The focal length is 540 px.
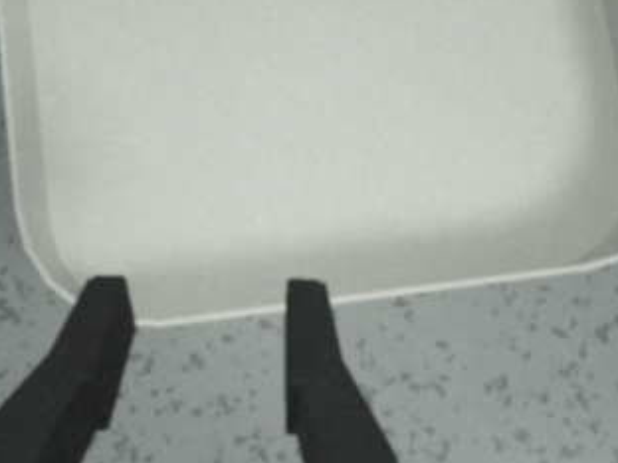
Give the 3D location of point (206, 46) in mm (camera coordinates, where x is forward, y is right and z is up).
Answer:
(245, -46, 83)

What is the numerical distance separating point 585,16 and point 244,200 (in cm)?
17.9

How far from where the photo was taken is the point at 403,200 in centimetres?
24.5

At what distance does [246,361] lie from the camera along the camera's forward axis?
230 millimetres

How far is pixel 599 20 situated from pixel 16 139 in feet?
0.86

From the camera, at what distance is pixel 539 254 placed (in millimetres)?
248

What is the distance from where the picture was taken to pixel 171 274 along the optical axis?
229 millimetres

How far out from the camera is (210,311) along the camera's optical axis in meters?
0.23

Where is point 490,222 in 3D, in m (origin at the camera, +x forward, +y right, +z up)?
(0.248, 0.079, 0.003)

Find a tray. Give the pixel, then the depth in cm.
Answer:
(331, 84), 24.9 cm

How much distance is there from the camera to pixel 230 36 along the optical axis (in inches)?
9.73

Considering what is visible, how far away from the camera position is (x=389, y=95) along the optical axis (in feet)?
0.82

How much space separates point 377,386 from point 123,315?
0.455ft

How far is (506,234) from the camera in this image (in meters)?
0.25
